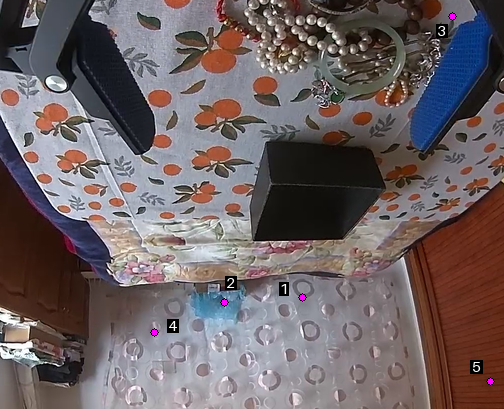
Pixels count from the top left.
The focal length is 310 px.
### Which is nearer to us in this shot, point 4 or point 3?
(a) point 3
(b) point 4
(a) point 3

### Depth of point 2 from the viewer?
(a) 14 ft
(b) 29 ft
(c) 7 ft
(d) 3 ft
(c) 7 ft

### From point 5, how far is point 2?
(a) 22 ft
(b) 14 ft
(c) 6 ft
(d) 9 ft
(c) 6 ft

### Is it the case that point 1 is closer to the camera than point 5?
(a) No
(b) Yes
(a) No

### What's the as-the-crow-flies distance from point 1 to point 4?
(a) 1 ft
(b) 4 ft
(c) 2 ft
(b) 4 ft

